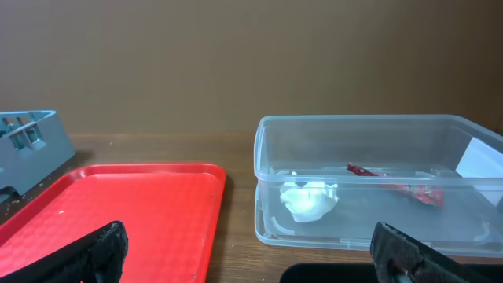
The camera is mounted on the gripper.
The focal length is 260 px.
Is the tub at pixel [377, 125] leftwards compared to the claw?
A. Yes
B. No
B
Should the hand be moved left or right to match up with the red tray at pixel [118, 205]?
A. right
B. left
B
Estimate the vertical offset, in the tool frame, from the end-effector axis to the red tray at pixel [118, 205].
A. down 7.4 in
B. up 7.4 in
A
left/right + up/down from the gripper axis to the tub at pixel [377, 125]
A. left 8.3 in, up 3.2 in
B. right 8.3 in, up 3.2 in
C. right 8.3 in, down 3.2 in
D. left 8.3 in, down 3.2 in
C
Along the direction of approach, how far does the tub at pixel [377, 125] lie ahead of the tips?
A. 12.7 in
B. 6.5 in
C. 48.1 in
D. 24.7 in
A
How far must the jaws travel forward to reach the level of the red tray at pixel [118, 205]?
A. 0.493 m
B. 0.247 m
B
